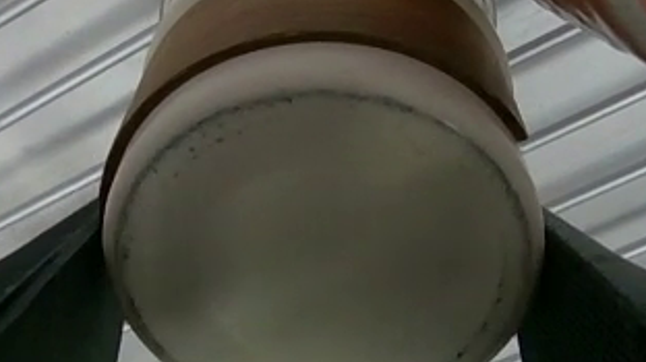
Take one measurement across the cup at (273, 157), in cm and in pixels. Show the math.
Actual size: about 6.2 cm
Endpoints: (103, 192), (515, 109)
Size in the image = sqrt((515 - 103)^2 + (192 - 109)^2) = 420 px
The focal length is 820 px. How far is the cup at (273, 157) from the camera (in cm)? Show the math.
Depth = focal length * actual size / size in the image = 820 * 6.2 / 420 = 12.1 cm
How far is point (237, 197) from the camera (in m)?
0.112
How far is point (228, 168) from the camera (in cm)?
11.1
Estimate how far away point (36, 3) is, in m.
0.238
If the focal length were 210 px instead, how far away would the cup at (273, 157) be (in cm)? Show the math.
Depth = focal length * actual size / size in the image = 210 * 6.2 / 420 = 3.1 cm
